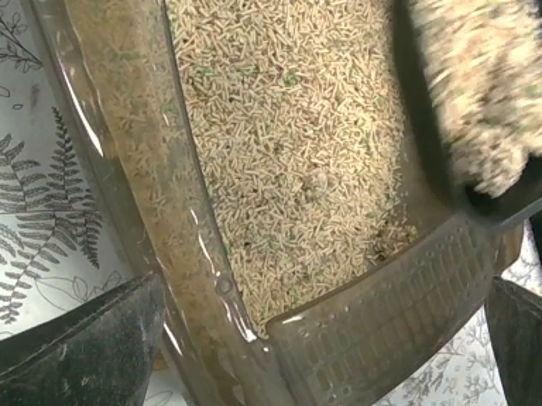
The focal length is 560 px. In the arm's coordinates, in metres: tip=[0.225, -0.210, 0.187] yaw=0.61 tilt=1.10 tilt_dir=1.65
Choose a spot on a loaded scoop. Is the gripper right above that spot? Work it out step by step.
Loaded scoop: at (511, 51)
Going straight down, the gripper lands at: (156, 269)
Error right in the picture ≈ 0.084 m
Error up in the picture ≈ 0.082 m
Picture right, in the arm's axes = (cos(yaw), sin(yaw)) = (cos(0.61), sin(0.61)) = (0.820, 0.573)
Picture up, in the arm's axes = (-sin(yaw), cos(yaw)) = (-0.573, 0.820)
Move = error right × picture right + error up × picture up = 0.084 × (0.820, 0.573) + 0.082 × (-0.573, 0.820) = (0.022, 0.115) m
Target = tip + move = (0.225, -0.210) + (0.022, 0.115) = (0.247, -0.095) m
Distance to move = √(0.022² + 0.115²) = 0.117 m
Lined up (within 0.02 m)? 0.117 ≥ 0.02, so no
